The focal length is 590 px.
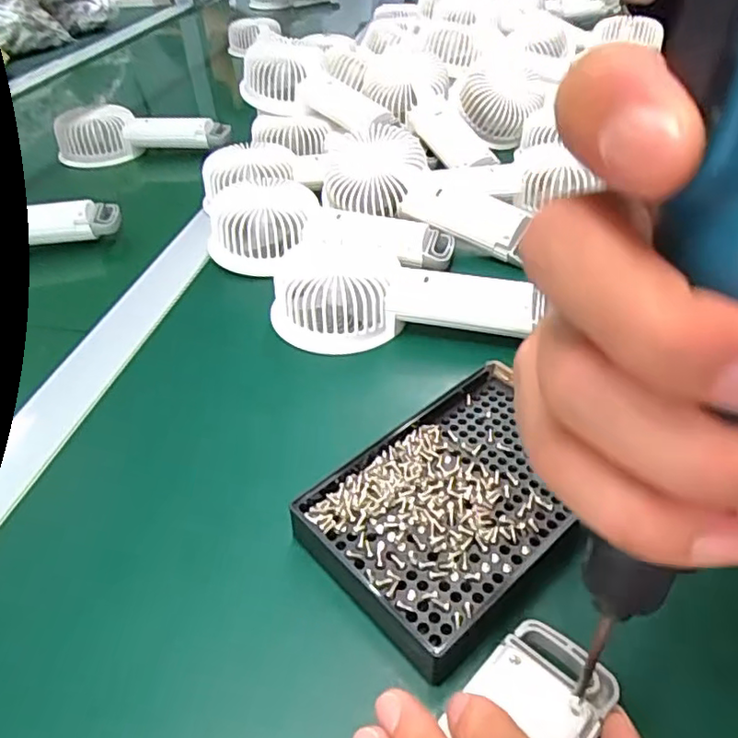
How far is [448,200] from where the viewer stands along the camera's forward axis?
1.430 ft

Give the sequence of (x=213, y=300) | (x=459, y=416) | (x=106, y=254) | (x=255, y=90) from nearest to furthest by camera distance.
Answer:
(x=459, y=416)
(x=213, y=300)
(x=106, y=254)
(x=255, y=90)

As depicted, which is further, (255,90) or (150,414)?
(255,90)

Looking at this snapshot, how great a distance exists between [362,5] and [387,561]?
1.259m

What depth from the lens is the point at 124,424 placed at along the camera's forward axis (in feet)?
1.050

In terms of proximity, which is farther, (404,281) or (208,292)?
(208,292)

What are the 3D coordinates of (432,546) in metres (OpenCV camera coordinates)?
(0.027, 0.074, 0.248)

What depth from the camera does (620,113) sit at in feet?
0.306

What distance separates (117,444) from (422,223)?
0.259 metres

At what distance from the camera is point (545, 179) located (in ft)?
1.531

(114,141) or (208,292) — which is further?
(114,141)

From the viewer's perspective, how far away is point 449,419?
30.5 centimetres

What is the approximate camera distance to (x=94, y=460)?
0.303 metres

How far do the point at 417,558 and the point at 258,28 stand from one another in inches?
34.39

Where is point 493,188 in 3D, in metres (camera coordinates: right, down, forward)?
(0.099, -0.144, 0.472)

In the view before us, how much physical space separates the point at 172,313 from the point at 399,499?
22.4 cm

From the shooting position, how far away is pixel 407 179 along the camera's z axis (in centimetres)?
44.3

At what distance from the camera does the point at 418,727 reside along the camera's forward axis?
17.5 centimetres

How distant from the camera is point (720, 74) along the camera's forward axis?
9.0cm

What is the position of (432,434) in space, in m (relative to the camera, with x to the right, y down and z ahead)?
(0.032, 0.033, 0.293)

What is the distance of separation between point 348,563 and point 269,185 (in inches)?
12.41

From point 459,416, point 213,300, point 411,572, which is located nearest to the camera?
point 411,572

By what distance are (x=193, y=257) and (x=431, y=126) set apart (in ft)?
0.810
